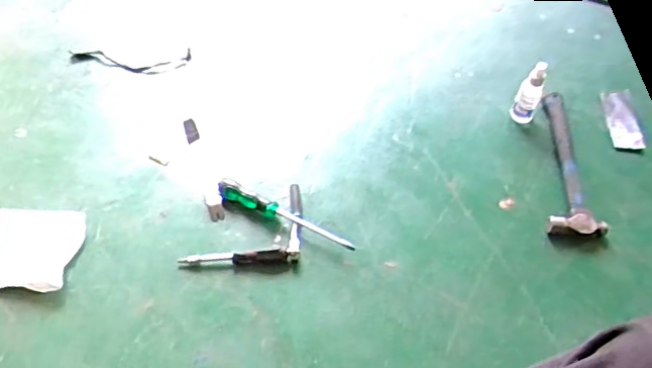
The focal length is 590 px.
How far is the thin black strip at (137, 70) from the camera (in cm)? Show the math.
Edge pixels: (70, 62), (192, 58)
True size across the view ≈ 25.0 cm
Apparent size = √((192 − 70)² + (62 − 58)²) = 122 px
Depth = focal length × true size / apparent size = 590 × 25.0 / 122 = 120.9 cm
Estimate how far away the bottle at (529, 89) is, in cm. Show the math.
Edge pixels: (544, 61), (517, 123)
True size across the view ≈ 13.0 cm
Apparent size = √((544 − 517)² + (123 − 61)²) = 68 px
Depth = focal length × true size / apparent size = 590 × 13.0 / 68 = 112.8 cm
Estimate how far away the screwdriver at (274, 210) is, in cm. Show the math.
Edge pixels: (219, 191), (353, 244)
True size across the view ≈ 24.6 cm
Apparent size = √((353 − 219)² + (244 − 191)²) = 144 px
Depth = focal length × true size / apparent size = 590 × 24.6 / 144 = 100.8 cm
